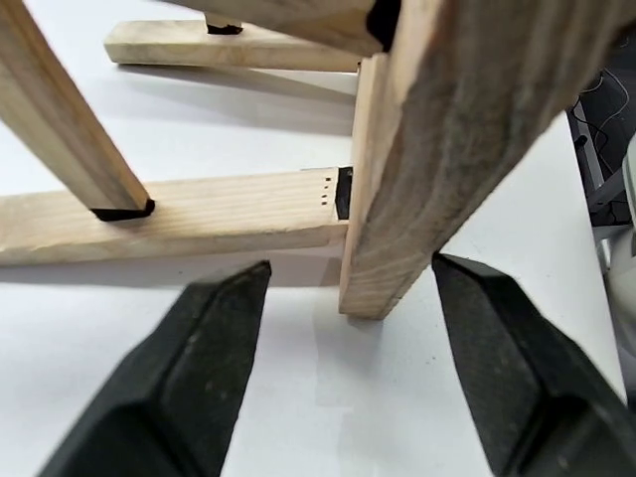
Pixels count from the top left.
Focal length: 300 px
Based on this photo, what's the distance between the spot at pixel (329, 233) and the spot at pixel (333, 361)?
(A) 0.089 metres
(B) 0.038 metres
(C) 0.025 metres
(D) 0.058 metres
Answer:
(D)
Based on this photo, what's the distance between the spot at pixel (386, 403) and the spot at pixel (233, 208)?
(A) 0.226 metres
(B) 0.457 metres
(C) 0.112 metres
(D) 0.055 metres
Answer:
(C)
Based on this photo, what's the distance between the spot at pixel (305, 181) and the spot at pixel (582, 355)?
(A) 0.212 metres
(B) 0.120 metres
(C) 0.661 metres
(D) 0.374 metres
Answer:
(B)
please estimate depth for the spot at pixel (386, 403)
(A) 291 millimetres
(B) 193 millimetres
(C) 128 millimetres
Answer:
(C)
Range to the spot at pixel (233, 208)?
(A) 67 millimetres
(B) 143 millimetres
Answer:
(B)
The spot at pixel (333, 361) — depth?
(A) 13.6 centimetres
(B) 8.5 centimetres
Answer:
(A)
